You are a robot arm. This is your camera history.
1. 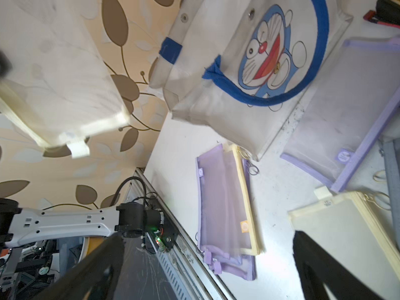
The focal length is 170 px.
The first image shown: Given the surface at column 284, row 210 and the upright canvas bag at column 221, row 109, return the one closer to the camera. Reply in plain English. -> Closer: the upright canvas bag at column 221, row 109
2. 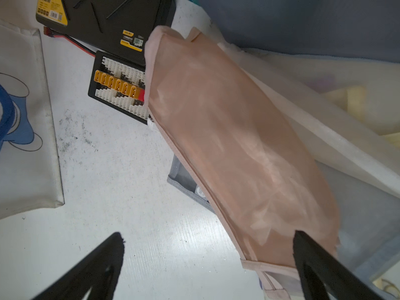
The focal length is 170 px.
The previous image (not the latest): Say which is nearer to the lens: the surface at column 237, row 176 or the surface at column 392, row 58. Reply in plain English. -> That would be the surface at column 392, row 58.
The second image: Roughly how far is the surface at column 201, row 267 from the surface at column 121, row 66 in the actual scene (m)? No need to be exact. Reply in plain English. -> The distance is about 0.30 meters.
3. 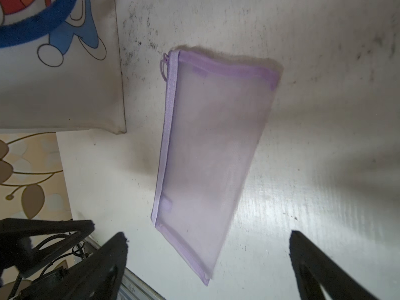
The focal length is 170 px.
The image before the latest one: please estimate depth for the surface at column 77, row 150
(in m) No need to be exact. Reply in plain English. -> The camera is 0.32 meters from the surface at column 77, row 150.
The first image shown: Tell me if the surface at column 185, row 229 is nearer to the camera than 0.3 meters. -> No
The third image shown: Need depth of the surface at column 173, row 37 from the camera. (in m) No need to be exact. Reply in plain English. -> Depth: 0.19 meters.
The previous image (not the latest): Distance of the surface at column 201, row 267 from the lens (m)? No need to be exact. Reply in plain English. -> Around 0.25 meters.
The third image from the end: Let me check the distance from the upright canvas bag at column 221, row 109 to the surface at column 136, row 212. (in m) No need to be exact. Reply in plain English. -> Straight line: 0.39 meters.
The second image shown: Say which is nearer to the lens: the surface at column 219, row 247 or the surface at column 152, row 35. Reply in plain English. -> It's the surface at column 152, row 35.
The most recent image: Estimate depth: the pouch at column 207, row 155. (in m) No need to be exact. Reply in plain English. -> About 0.18 meters from the camera.
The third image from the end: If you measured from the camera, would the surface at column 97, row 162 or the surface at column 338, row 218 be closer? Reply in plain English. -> The surface at column 338, row 218 is nearer.
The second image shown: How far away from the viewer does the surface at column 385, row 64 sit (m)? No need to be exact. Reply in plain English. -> Maybe 0.16 meters.
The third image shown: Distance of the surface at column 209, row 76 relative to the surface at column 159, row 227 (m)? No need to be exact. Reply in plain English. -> Roughly 0.21 meters.
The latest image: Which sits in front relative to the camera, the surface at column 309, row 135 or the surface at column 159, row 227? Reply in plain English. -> It's the surface at column 309, row 135.
